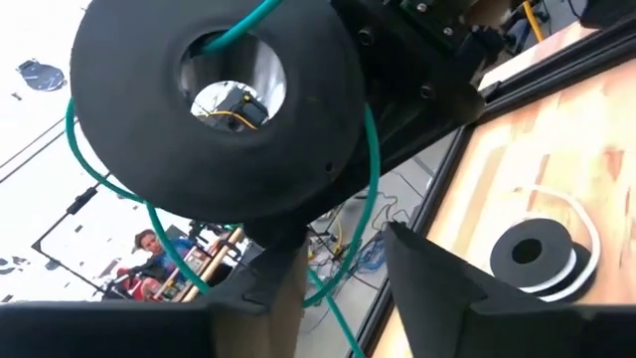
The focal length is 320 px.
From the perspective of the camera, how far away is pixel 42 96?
8.603ft

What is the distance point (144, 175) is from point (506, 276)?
0.291 m

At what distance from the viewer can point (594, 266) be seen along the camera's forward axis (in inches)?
9.69

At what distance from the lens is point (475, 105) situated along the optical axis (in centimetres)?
9.5

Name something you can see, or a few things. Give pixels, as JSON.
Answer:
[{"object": "white cord", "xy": [593, 238]}]

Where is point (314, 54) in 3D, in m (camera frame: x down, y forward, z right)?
(-0.032, 0.081, -0.002)

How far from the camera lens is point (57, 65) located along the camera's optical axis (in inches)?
105.44

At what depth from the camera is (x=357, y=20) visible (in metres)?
0.094

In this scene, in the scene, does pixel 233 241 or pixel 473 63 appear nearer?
pixel 473 63

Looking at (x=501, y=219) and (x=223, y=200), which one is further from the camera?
(x=501, y=219)

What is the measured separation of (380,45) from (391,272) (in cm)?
6.8

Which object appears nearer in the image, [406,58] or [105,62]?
[105,62]

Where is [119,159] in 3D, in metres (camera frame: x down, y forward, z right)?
(-0.005, 0.070, -0.044)

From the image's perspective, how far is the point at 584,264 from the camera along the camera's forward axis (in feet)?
0.825

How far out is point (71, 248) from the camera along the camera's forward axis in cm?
266.3

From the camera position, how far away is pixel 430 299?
7.2 cm

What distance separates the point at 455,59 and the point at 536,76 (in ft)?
1.590

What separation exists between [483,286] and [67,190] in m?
3.295
